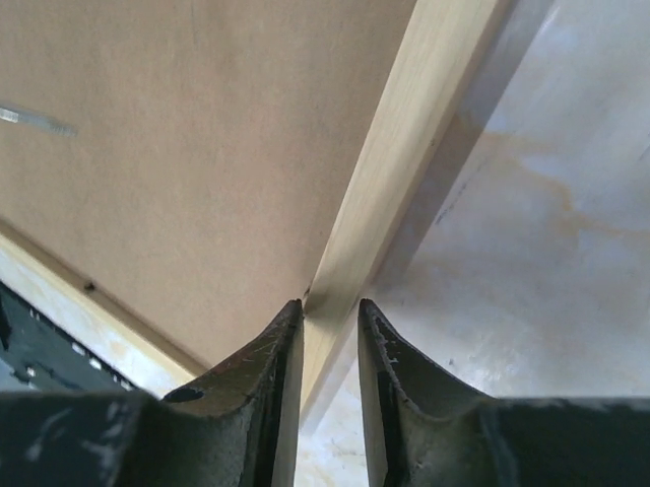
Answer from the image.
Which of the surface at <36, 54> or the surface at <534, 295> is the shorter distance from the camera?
surface at <534, 295>
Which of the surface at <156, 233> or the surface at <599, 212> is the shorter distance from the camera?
surface at <599, 212>
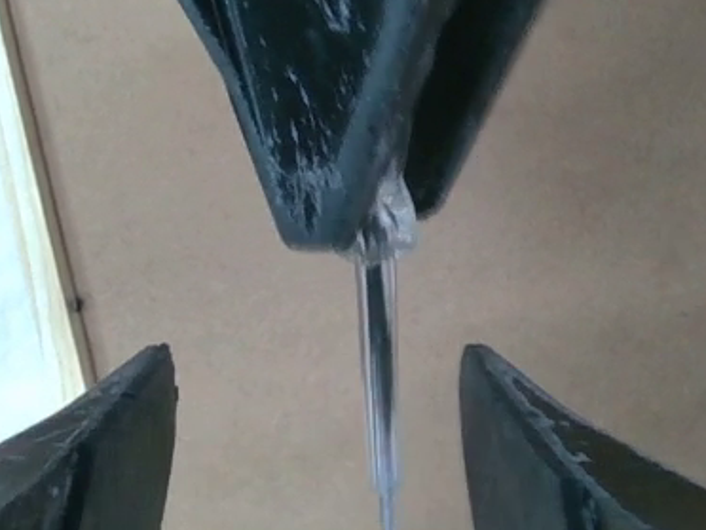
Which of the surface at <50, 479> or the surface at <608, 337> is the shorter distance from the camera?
surface at <50, 479>
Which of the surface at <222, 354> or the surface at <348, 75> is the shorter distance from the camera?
surface at <348, 75>
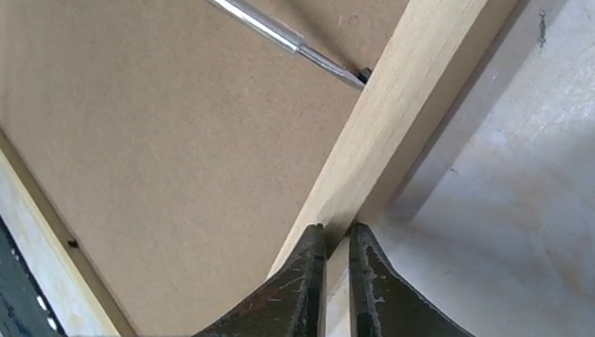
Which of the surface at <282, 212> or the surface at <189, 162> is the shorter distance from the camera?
surface at <282, 212>
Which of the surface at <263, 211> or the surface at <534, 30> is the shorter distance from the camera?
surface at <534, 30>
